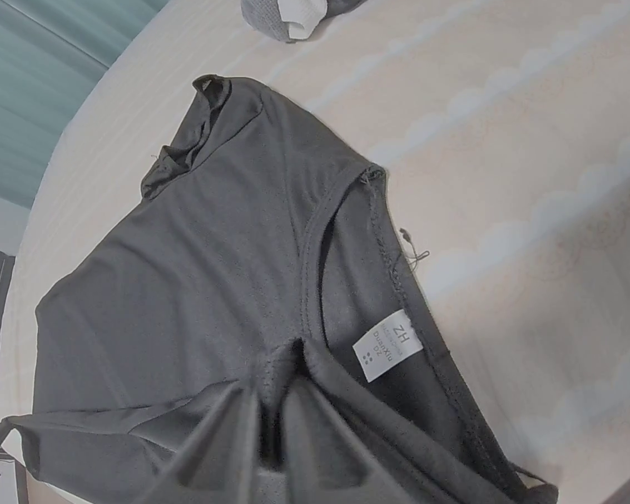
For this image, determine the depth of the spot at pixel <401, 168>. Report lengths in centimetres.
15.9 centimeters.
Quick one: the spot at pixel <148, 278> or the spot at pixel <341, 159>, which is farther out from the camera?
The spot at pixel <148, 278>.
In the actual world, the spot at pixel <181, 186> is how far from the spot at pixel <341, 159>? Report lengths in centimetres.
16.7 centimeters.
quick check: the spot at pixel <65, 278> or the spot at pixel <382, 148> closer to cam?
The spot at pixel <382, 148>.
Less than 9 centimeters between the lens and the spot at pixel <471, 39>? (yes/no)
No.
